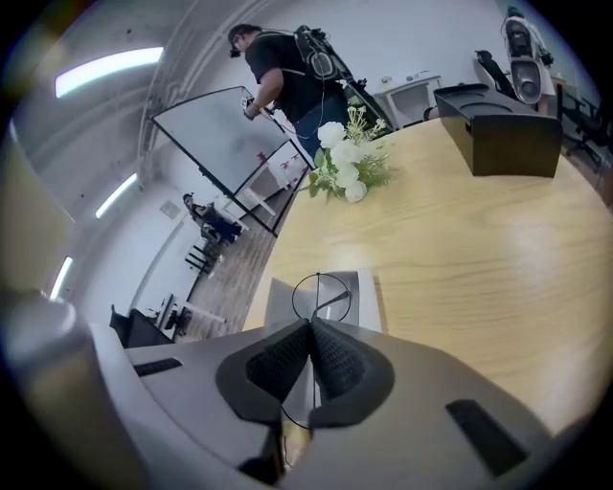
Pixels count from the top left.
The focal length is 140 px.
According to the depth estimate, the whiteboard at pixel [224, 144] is 101 centimeters from the camera.
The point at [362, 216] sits 23 centimeters from the camera.
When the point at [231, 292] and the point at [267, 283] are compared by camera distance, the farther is the point at [231, 292].
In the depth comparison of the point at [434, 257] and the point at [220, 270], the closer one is the point at [434, 257].
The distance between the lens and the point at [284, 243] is 34 centimeters.
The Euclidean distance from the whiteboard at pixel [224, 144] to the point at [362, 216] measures 143 centimeters.
